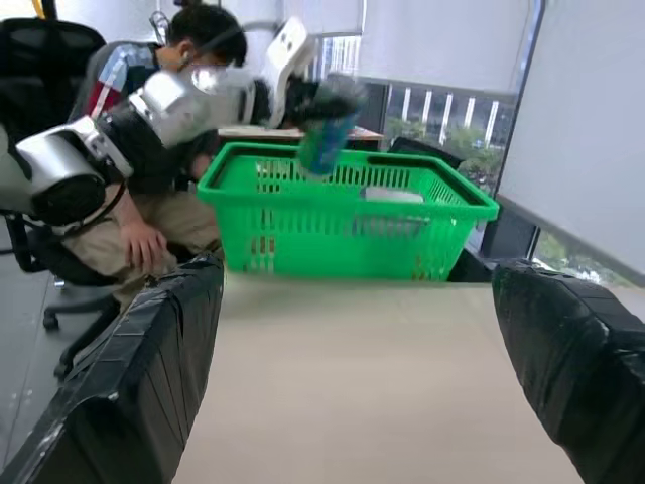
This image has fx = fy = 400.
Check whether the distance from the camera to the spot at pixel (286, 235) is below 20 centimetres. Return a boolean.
false
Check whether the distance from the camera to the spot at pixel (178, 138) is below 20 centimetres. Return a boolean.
false
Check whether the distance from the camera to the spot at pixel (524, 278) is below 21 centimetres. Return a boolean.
true
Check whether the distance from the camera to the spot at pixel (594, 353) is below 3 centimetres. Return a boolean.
false
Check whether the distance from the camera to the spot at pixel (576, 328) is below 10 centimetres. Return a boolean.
true
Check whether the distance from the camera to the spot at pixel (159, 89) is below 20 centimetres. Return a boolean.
false
